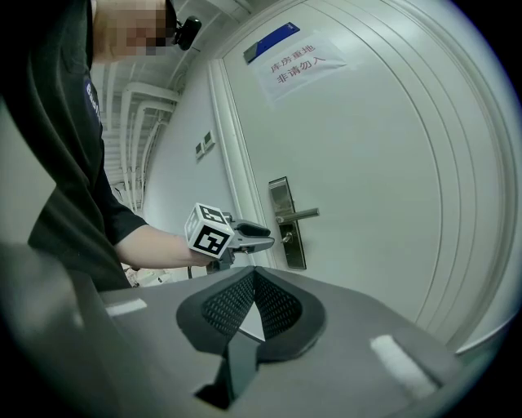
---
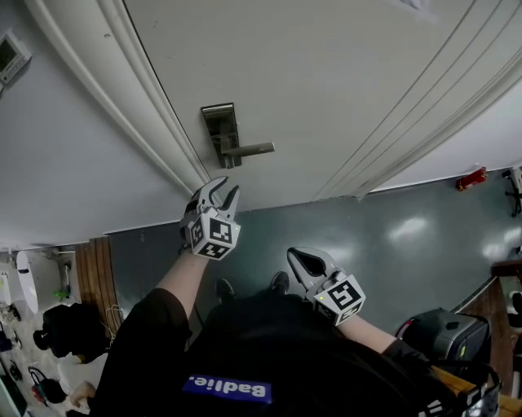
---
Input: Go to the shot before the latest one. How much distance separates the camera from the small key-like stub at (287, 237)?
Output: ~16.5 inches
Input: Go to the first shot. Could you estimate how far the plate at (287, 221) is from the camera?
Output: ~14.2 inches
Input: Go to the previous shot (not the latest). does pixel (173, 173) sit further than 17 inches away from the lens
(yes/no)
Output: Yes
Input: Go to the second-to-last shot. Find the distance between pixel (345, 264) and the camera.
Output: ~12.7 inches
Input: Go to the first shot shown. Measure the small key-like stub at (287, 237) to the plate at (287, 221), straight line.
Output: ~3.5 inches
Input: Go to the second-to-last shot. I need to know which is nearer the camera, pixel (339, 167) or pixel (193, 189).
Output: Pixel (339, 167)
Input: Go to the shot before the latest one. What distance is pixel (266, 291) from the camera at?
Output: ~3.2 inches
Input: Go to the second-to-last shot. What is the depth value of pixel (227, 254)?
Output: ~9.7 inches
